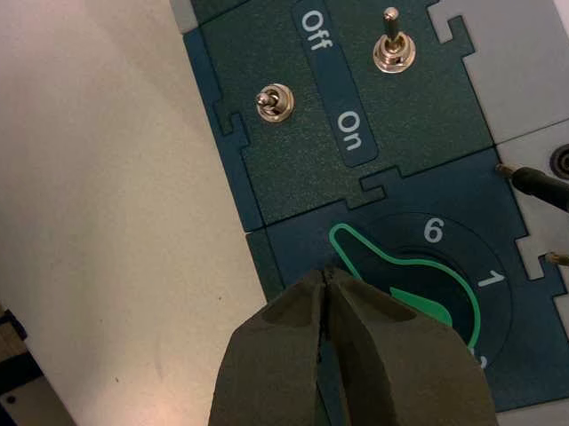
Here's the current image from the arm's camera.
Q: Figure out the depth difference between the point at x=397, y=96 and the closer point at x=536, y=182
Use cm.
A: 3.7 cm.
Q: How far is the point at x=466, y=132 from where the picture was taken (cm)?
A: 14.8 cm.
Q: Estimate the distance from the camera to the point at x=163, y=130. Use cm.
A: 25.8 cm.
Q: I'd like to know the distance between the point at x=397, y=96 and the point at x=466, y=132. Use cm.
A: 3.1 cm.
Q: depth from camera for the point at x=425, y=304
Use cm.
A: 14.1 cm.
Q: Does the camera see the point at x=30, y=345 from a shorter distance than the point at x=526, y=22?
A: No.
